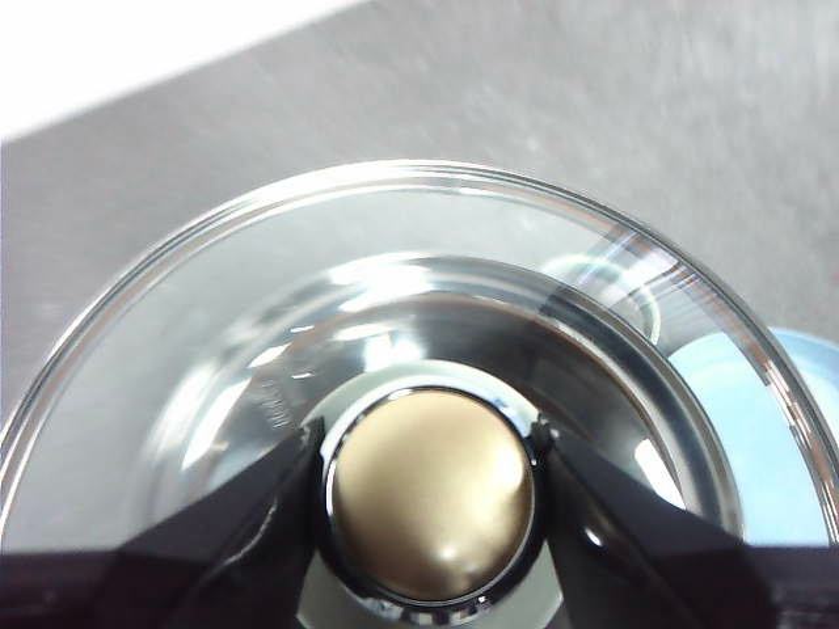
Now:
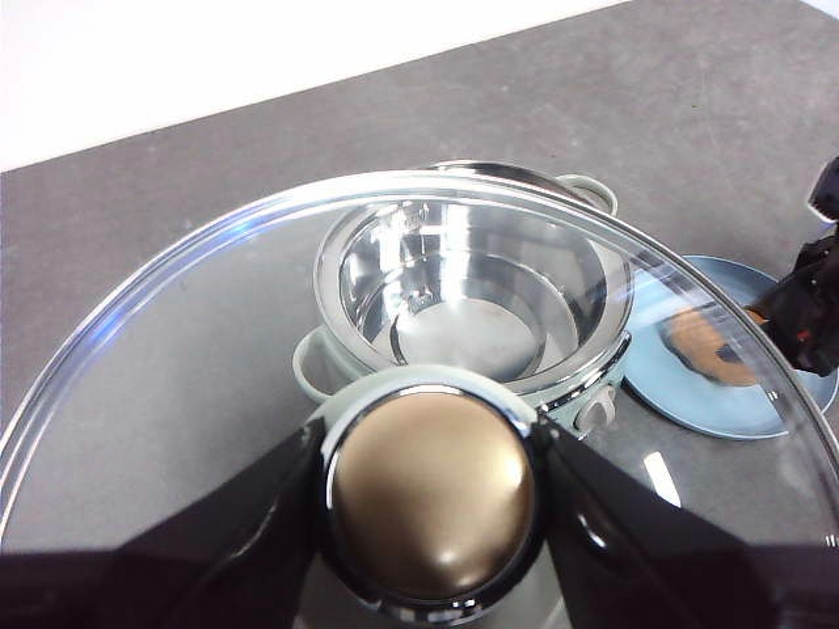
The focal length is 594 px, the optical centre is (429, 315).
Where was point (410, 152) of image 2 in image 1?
hidden
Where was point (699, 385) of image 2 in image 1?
hidden
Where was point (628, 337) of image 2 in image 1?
hidden
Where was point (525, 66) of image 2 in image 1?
[445, 28]
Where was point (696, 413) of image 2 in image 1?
hidden
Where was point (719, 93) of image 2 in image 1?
[705, 51]
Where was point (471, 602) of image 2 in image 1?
moved
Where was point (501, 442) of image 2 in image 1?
moved
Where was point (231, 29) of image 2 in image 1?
out of view
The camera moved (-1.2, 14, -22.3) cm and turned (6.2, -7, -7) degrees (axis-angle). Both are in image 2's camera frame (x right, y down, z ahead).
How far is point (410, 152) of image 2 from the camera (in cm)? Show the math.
Match in image 1: hidden, so can't triangulate
Depth by eye ≈ 75.0 cm
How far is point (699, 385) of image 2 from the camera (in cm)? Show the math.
Match in image 1: hidden, so can't triangulate
Depth by eye ≈ 52.5 cm
